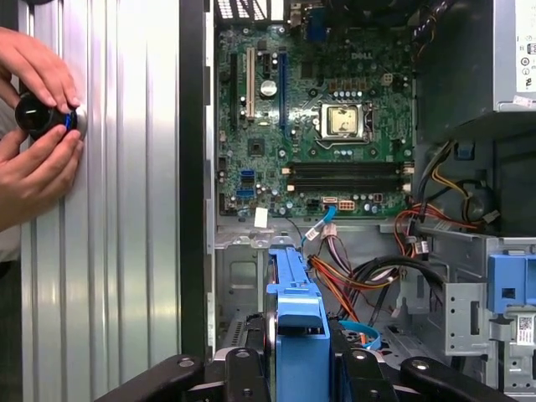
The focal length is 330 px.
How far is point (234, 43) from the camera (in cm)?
42.1
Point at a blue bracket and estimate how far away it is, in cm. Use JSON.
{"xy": [302, 338], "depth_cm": 12.9}
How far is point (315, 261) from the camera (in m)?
0.390
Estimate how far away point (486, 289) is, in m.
0.272
